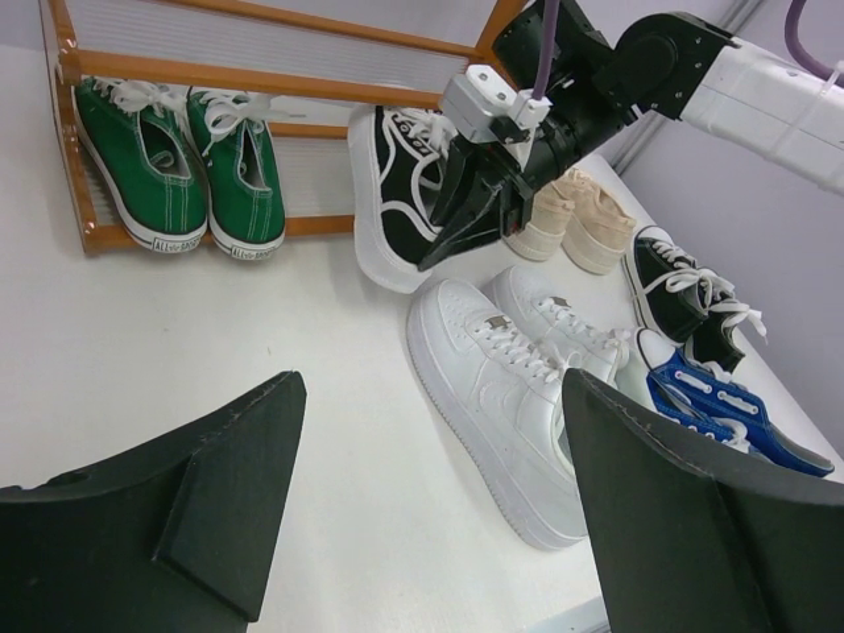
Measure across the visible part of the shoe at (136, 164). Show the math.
Real size: about 8.1 cm
Edge pixels: (101, 172), (190, 153)
Size in the image = sqrt((190 - 101)^2 + (172 - 153)^2) = 91 px
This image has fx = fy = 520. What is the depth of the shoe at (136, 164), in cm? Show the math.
Distance = focal length * real size / size in the image = 520 * 8.1 / 91 = 46.3 cm
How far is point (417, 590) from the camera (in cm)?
38.1
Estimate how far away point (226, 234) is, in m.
0.459
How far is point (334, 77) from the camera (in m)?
0.508
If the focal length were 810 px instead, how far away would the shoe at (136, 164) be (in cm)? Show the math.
Distance = focal length * real size / size in the image = 810 * 8.1 / 91 = 72.1 cm
